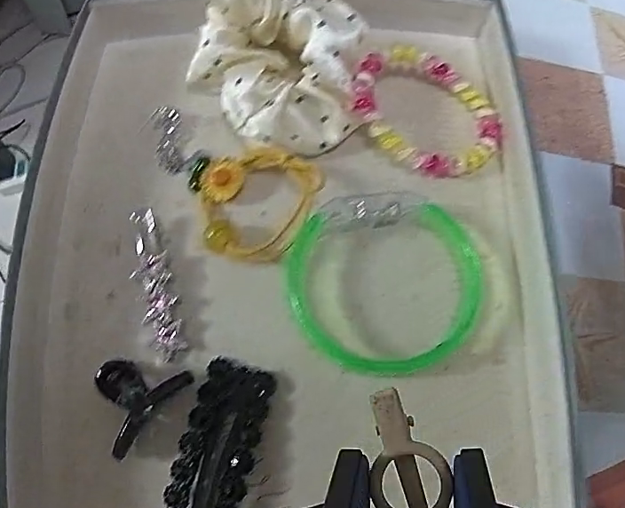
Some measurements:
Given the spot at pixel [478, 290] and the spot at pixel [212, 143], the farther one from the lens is the spot at pixel [212, 143].
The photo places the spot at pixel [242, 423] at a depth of 8 inches.
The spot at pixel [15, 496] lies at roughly 7 inches from the camera.
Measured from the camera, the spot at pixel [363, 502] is 4 inches away.
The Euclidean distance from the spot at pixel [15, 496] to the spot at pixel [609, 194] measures 12 inches.
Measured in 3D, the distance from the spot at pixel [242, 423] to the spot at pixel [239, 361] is 1 inch.
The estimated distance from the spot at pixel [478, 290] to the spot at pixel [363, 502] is 5 inches.
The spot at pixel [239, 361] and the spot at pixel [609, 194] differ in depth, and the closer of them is the spot at pixel [239, 361].
